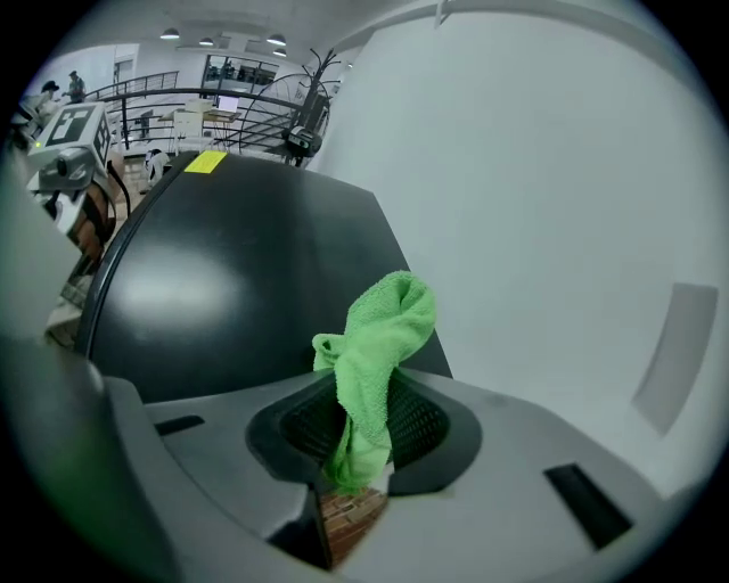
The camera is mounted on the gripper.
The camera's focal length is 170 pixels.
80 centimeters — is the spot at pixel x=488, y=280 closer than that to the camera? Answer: Yes.
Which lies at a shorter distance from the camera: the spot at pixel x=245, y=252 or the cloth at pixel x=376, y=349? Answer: The cloth at pixel x=376, y=349 is in front.
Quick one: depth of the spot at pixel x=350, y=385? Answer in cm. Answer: I'd estimate 9.2 centimeters.
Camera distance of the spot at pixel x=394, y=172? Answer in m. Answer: The spot at pixel x=394, y=172 sits about 0.618 meters away.
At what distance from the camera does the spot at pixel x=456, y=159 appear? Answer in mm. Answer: Depth: 409 millimeters.
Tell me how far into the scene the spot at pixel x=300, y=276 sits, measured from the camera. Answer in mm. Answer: Its depth is about 167 millimeters.
